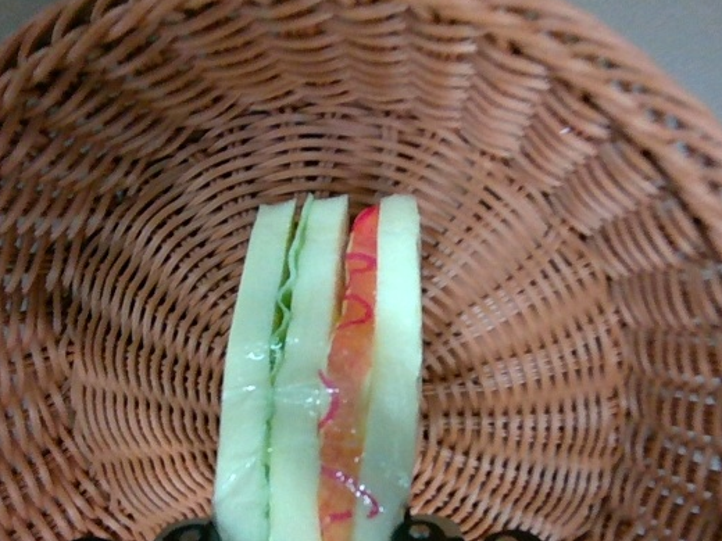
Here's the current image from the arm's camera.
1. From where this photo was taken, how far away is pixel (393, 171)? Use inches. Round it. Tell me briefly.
That's 7 inches.
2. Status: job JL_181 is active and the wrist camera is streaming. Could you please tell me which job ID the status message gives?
JL_181
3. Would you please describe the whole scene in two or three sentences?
The camera looks down into a round, reddish-brown wicker basket. A sandwich with pale bread, a green layer and an orange-red filling is in view over the basket, and it has a shiny, clear-looking surface. Dark parts that look like a gripper show at the bottom edge, and a plain grey surface is visible in the upper corners.
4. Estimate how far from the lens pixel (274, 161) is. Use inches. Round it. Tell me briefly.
Somewhere near 7 inches.
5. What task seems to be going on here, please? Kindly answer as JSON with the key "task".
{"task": "moving a sandwich into or out of a wicker basket"}
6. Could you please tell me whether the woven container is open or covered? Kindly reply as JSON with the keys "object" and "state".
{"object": "woven container", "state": "open"}
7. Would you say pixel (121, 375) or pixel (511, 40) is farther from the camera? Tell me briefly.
I'd go with pixel (121, 375).
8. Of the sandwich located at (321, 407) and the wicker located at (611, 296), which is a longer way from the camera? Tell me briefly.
I'd go with the wicker.
